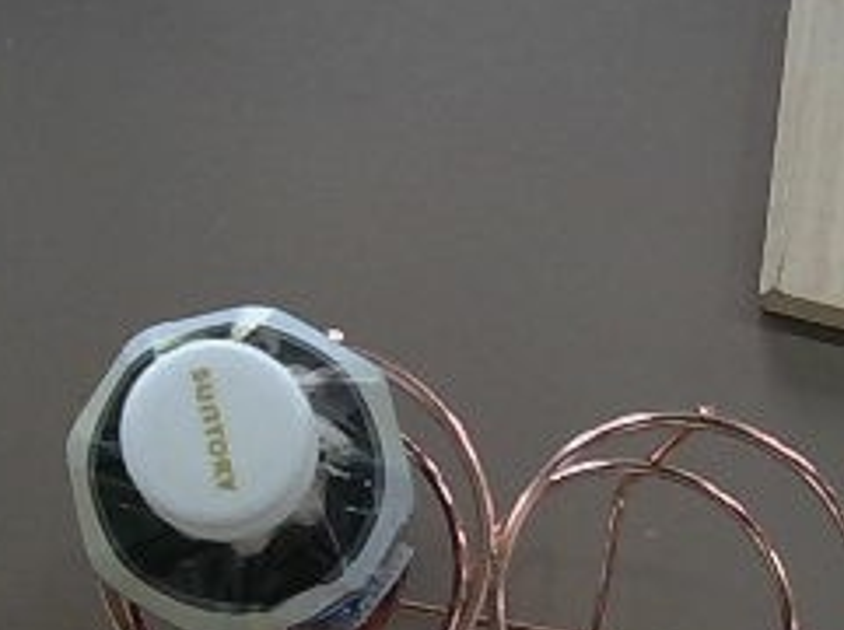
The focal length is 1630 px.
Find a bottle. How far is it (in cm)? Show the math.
Position in the image: (232, 449)
Edge pixels: (80, 521), (403, 457)
Span in pixels = √((403 - 80)² + (521 - 457)²) = 329 px
True span ≈ 6.6 cm
Distance = focal length × true span / span in pixels = 1630 × 6.6 / 329 = 32.7 cm
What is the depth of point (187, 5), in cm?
52.7
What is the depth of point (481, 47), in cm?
54.4
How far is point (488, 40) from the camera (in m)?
0.545
